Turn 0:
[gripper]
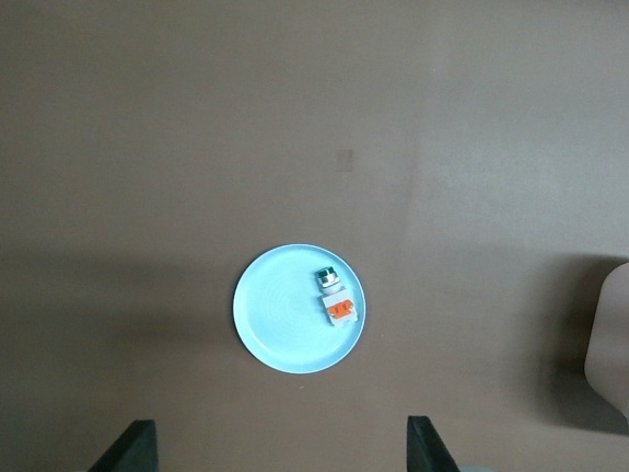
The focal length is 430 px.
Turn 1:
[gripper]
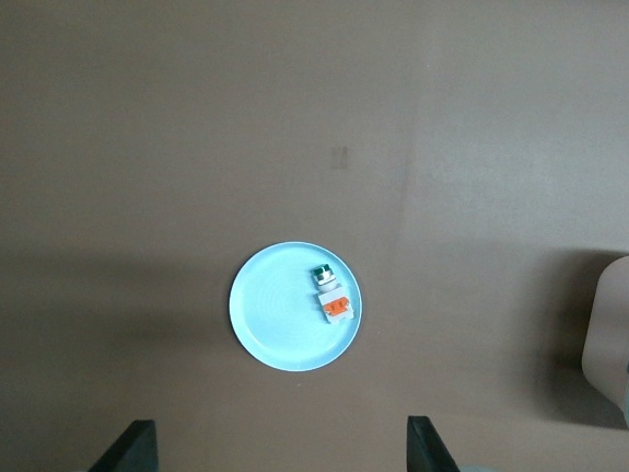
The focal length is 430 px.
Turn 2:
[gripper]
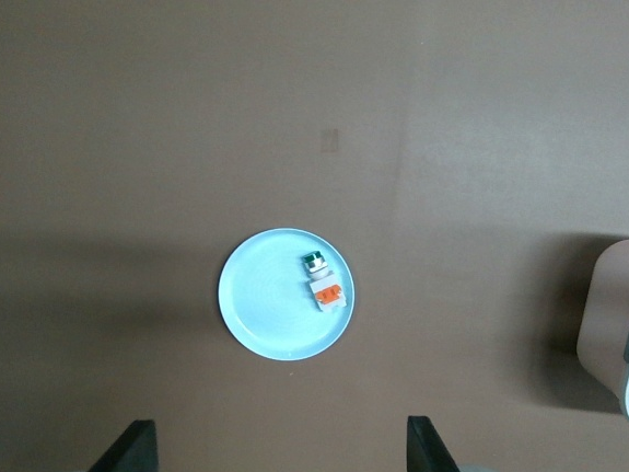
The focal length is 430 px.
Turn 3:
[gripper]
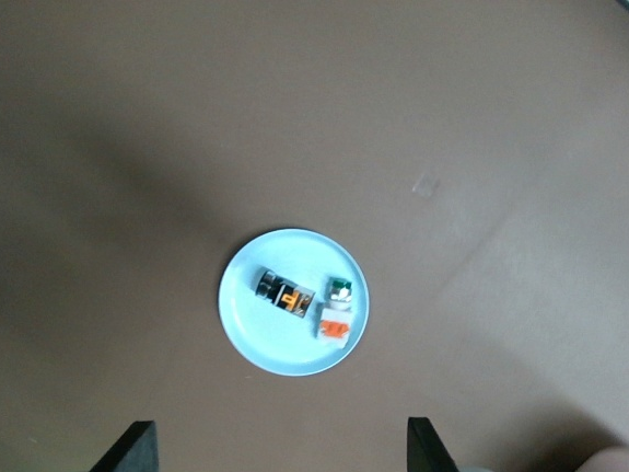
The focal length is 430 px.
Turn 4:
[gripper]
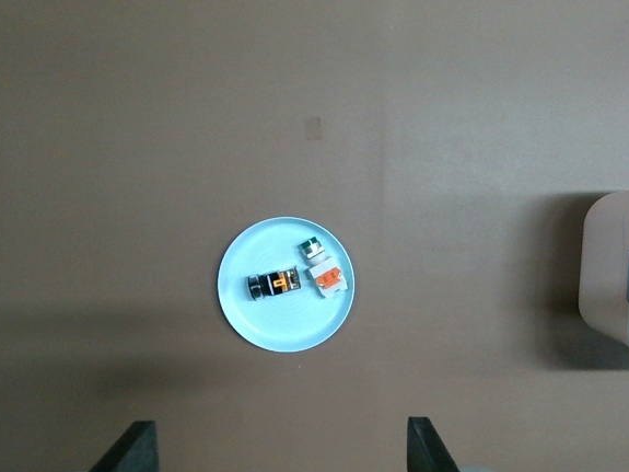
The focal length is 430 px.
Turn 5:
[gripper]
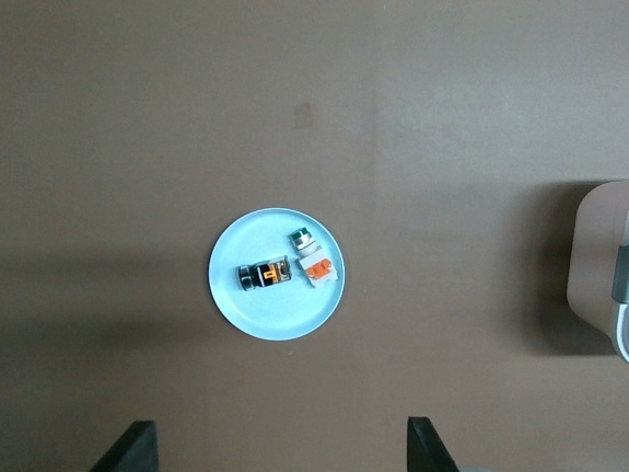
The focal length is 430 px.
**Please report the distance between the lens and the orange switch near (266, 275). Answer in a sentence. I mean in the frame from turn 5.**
The camera is 22.0 inches from the orange switch near (266, 275).

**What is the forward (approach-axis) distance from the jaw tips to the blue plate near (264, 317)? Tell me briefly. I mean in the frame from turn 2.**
16.7 inches ahead.

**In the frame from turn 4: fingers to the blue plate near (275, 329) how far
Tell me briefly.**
About 16.9 inches straight-line.

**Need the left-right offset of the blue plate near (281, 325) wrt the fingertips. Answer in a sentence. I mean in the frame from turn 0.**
It comes to 1.3 inches left.

